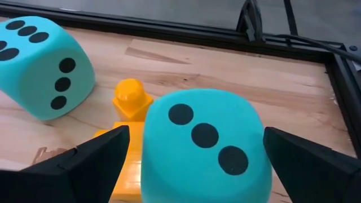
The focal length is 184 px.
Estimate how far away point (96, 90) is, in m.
0.240
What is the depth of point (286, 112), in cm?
22.1
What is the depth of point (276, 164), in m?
0.095
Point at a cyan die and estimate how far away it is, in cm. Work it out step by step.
Location: (205, 147)
Edge pixels: (143, 146), (263, 146)
Apparent span = 263 - 143 = 120 px
True span ≈ 7.1 cm
Depth = focal length × true span / apparent span = 184 × 7.1 / 120 = 10.9 cm
